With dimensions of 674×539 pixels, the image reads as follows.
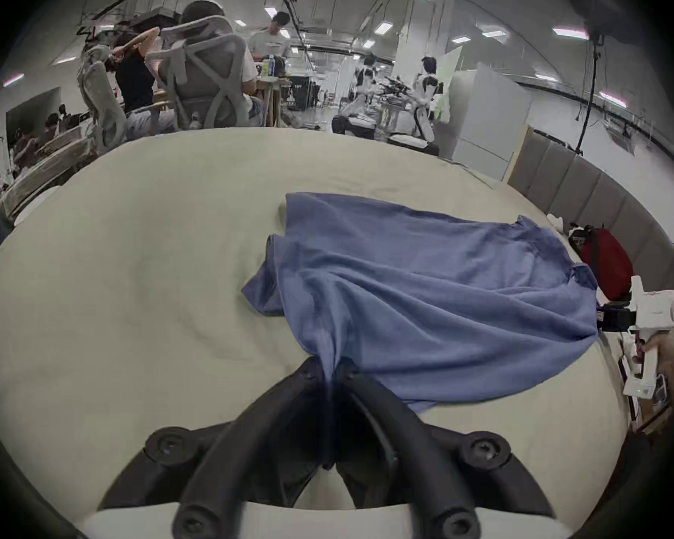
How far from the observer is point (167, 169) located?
326mm

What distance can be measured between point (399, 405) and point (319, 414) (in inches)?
1.36

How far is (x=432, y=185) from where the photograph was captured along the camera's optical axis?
1.507ft

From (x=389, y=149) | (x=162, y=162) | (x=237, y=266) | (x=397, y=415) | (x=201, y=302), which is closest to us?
(x=397, y=415)

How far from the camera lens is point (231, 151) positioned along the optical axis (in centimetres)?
42.9

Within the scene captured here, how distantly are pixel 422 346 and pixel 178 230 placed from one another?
0.258 m

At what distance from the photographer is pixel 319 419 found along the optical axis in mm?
78

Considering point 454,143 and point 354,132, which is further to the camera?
point 354,132

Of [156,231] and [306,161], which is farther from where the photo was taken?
[306,161]

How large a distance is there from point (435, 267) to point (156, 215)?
0.343 meters

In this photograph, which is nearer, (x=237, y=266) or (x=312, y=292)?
(x=312, y=292)

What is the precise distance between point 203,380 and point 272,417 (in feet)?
0.242

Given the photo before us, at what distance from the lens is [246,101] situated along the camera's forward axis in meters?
0.827

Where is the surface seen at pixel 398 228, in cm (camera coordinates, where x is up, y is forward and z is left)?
(5.1, 25.7, -7.6)

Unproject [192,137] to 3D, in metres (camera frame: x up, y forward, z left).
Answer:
(0.454, 0.544, 0.493)

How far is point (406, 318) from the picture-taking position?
0.147 meters

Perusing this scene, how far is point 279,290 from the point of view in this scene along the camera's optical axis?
0.149 m

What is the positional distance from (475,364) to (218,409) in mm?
173

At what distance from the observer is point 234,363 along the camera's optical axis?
11.7 cm

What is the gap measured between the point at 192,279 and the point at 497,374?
10.09 inches

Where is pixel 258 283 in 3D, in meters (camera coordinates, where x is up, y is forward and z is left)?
(-0.011, 0.157, 0.059)

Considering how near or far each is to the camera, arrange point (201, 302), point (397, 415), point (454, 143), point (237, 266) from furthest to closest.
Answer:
point (454, 143)
point (237, 266)
point (201, 302)
point (397, 415)

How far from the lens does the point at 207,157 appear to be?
0.383 m
